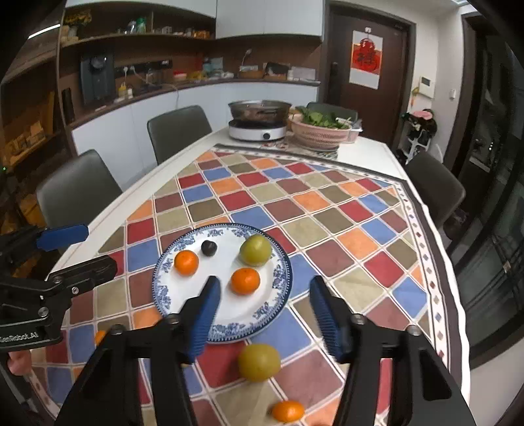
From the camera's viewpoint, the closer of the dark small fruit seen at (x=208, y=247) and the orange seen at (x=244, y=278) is the orange.
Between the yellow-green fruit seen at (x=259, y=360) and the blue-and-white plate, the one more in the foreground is the yellow-green fruit.
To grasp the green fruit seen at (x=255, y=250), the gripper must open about two inches.
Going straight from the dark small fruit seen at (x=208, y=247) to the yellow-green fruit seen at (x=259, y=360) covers eight inches.
